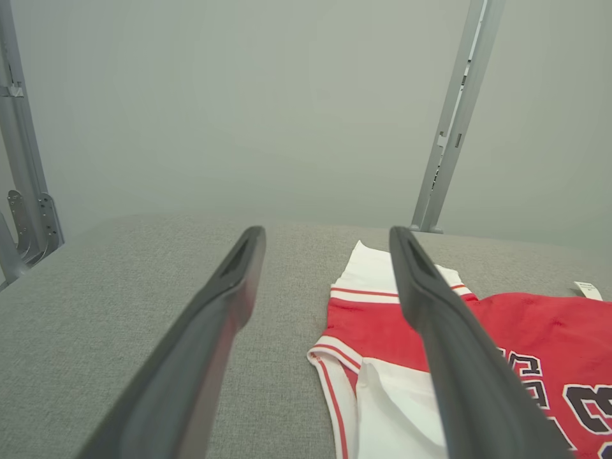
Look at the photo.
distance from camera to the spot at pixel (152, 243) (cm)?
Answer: 42 cm from the camera.
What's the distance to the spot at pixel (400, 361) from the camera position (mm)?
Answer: Somewhere near 265 mm.
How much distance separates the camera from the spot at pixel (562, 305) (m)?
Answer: Roughly 0.34 m from the viewpoint.
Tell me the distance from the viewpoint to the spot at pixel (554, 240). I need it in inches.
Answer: 35 in.
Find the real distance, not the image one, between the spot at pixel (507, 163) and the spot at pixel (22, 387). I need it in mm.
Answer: Close to 968 mm.
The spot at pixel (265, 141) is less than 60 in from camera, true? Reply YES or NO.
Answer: YES
